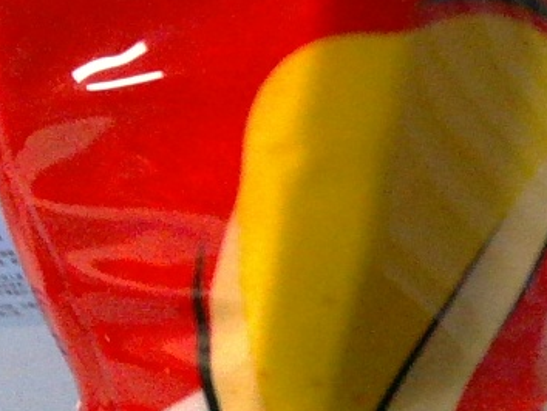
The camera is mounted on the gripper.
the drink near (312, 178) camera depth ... 5.9 cm.
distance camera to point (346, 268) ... 6.1 cm.
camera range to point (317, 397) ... 6.2 cm.
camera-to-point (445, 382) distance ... 6.7 cm.
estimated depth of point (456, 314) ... 6.7 cm.
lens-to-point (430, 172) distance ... 6.3 cm.
